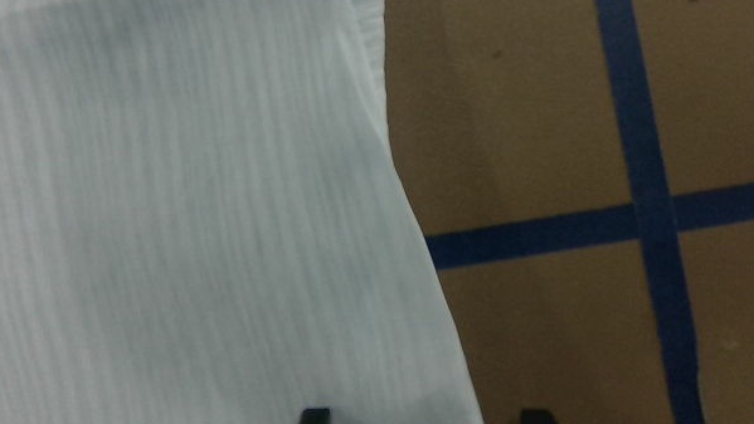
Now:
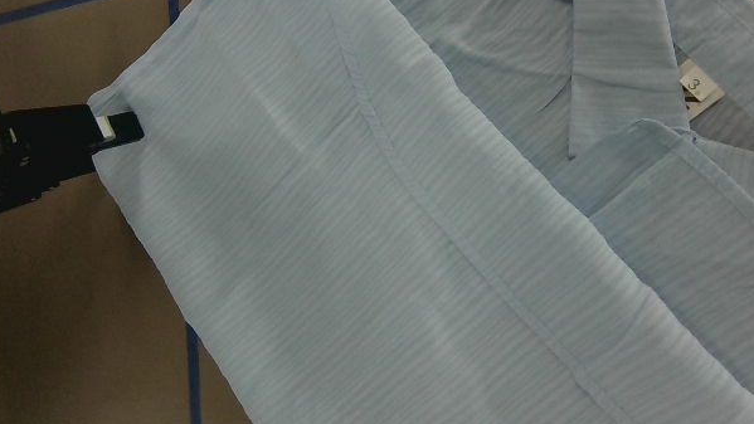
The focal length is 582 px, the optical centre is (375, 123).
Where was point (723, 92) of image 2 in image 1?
out of view
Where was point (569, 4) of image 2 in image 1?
out of view
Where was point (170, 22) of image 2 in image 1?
out of view
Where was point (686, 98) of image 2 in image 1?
out of view
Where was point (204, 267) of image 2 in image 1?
out of view
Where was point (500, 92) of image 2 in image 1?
out of view
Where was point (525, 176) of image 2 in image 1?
out of view
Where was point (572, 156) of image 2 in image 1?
out of view
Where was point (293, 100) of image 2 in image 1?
out of view
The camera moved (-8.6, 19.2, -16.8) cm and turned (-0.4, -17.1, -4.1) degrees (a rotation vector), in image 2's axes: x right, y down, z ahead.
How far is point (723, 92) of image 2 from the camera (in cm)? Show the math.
Match in image 1: out of view, so can't triangulate
Depth ≈ 30.1 cm
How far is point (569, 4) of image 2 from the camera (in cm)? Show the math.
Match in image 1: out of view, so can't triangulate
Depth ≈ 33.2 cm
